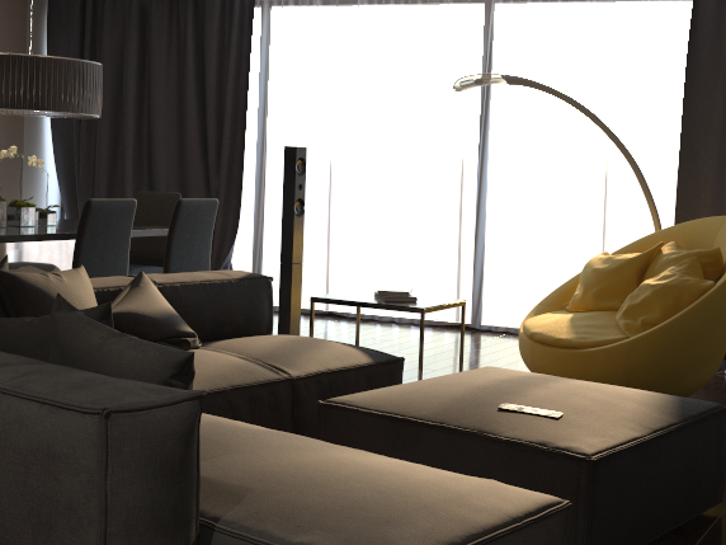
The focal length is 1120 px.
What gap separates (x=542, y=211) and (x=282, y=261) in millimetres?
3025

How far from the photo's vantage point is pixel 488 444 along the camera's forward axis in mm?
3383

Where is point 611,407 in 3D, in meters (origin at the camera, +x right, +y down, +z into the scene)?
(0.82, 0.44, 3.65)

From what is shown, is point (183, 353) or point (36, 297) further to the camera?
point (36, 297)

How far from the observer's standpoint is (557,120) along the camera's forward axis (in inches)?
316

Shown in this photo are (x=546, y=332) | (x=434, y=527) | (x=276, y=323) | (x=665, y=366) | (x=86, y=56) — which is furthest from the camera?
(x=86, y=56)

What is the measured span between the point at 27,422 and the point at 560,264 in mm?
6065

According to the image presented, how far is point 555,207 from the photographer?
808cm

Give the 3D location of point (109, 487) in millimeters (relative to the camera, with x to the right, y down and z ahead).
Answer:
(-495, 419, 2259)

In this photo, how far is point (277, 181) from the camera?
8.95m

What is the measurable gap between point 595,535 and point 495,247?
5165mm

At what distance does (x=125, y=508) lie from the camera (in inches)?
89.5

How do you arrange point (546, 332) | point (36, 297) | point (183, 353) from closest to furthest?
1. point (183, 353)
2. point (36, 297)
3. point (546, 332)

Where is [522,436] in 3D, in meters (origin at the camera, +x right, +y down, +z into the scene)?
(0.48, 0.49, 3.35)

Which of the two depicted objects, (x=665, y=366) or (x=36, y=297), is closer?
(x=36, y=297)

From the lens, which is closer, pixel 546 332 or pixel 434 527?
pixel 434 527

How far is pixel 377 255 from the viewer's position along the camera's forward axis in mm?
8678

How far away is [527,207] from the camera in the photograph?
26.7 feet

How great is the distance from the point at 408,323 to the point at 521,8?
2534 millimetres

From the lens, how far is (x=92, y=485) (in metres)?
2.26

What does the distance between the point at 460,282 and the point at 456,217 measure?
0.49 meters

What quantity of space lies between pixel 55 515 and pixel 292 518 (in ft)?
1.62

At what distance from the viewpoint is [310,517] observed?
97.4 inches
